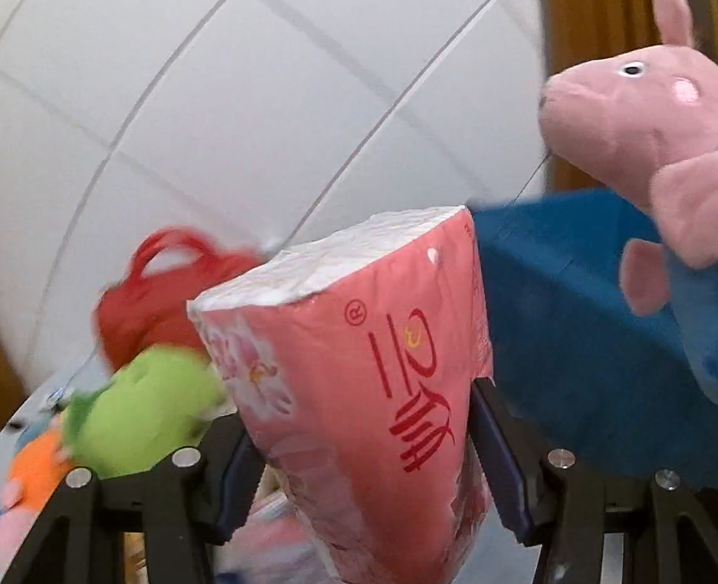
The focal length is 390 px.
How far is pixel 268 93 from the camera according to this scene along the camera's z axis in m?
0.657

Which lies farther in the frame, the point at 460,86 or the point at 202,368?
the point at 460,86

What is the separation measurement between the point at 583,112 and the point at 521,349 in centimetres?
35.7

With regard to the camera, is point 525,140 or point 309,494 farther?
point 525,140

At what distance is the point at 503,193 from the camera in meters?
0.937

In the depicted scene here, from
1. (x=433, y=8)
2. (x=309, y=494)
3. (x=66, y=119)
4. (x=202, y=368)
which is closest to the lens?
(x=309, y=494)

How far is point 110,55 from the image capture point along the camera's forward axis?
0.508 m

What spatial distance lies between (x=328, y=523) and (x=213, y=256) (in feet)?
1.644

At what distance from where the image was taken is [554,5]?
0.665 m

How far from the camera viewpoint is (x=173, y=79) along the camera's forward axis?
22.85 inches

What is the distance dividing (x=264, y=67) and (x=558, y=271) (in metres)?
0.627

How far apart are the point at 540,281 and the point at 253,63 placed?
0.628 meters

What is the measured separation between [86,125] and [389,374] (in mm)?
778

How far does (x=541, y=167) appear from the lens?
0.945 meters

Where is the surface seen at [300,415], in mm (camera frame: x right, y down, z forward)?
(-12, 25, 75)

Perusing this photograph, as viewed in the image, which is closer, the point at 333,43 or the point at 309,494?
the point at 309,494

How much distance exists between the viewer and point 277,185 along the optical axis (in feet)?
2.426

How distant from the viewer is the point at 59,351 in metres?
0.687

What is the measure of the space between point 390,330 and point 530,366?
391mm

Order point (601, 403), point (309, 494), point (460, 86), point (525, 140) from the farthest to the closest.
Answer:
point (525, 140), point (460, 86), point (601, 403), point (309, 494)

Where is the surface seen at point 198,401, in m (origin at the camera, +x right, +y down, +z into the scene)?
(-0.185, 0.126, 0.406)

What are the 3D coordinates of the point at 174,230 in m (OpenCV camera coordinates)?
(-0.267, -0.088, 0.510)

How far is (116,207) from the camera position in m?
0.636
